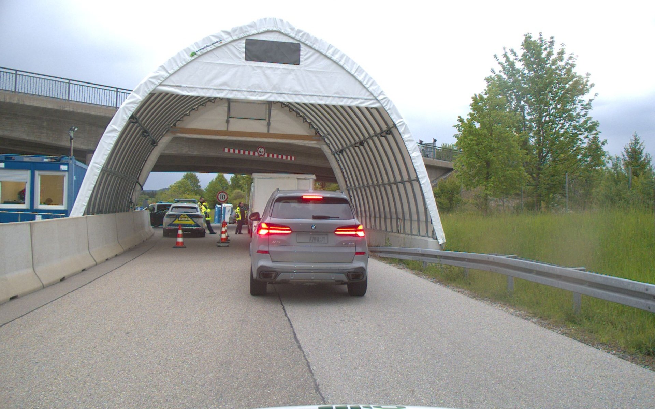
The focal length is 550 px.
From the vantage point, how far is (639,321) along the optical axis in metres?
7.35

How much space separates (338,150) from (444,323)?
61.2 feet

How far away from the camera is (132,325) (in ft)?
22.7

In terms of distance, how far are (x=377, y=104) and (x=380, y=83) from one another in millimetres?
658

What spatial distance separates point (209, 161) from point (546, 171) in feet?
80.0

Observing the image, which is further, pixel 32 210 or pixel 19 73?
pixel 19 73

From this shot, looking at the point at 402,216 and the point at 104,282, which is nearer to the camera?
the point at 104,282

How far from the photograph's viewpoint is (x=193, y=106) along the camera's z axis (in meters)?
24.4

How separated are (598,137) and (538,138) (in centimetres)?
417

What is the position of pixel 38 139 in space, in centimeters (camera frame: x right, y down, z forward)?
(-1615, -325, 3024)

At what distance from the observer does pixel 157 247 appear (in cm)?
1865

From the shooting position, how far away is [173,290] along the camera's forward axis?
964cm

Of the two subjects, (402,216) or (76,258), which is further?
(402,216)

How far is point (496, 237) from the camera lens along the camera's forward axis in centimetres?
1557

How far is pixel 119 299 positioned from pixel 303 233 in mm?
3105

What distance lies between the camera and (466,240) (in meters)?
16.1

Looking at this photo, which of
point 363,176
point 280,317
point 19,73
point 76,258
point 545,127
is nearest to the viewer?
point 280,317

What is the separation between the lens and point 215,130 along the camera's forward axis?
25.4 metres

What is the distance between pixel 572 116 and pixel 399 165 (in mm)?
19358

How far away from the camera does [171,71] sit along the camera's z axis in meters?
15.4

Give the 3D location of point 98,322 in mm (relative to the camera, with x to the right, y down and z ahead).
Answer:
(-3005, 1480, 7047)

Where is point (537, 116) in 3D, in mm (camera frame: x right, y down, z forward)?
(12243, -4858, 32994)

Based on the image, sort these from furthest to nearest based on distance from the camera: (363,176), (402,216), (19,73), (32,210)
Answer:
(19,73)
(363,176)
(402,216)
(32,210)
